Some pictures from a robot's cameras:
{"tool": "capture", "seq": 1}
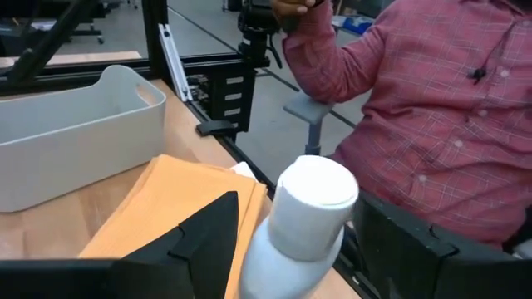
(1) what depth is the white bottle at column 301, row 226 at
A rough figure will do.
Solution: 0.08 metres
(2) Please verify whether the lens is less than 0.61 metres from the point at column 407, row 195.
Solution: yes
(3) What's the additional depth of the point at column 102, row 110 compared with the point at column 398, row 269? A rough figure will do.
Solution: 0.32 metres
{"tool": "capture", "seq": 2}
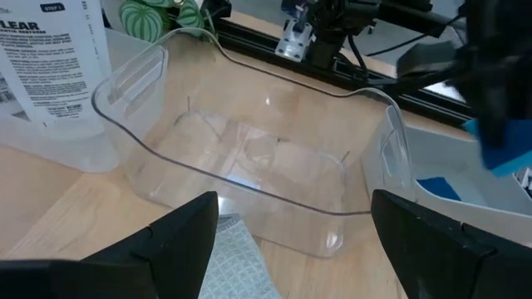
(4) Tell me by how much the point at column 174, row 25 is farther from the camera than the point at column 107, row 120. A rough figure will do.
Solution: 0.23 metres
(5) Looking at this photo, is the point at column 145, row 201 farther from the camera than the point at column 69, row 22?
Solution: yes
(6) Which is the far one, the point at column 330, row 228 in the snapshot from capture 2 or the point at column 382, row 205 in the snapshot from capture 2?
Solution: the point at column 330, row 228 in the snapshot from capture 2
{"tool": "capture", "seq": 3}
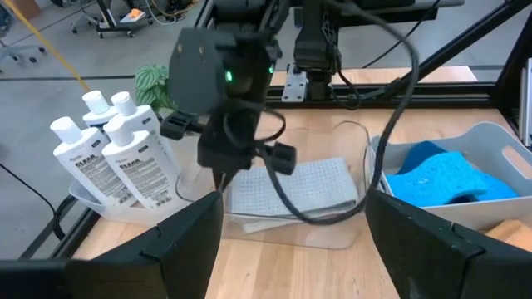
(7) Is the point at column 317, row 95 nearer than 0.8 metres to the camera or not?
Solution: yes
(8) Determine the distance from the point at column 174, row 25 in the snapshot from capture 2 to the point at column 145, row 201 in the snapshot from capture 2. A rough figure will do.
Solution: 0.29 metres
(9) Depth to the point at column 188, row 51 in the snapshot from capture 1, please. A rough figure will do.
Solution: 2.87 metres
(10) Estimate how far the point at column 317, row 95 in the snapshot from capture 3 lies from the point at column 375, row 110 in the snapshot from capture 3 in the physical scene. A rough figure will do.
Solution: 0.13 metres
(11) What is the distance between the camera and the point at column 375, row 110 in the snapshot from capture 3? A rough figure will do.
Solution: 0.59 metres
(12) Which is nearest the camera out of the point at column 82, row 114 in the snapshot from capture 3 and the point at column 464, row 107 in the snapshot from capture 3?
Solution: the point at column 464, row 107 in the snapshot from capture 3
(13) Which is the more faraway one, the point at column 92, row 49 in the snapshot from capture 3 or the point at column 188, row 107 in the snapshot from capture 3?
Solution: the point at column 92, row 49 in the snapshot from capture 3
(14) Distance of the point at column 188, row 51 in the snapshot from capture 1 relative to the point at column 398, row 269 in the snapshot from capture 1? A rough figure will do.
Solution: 3.14 metres
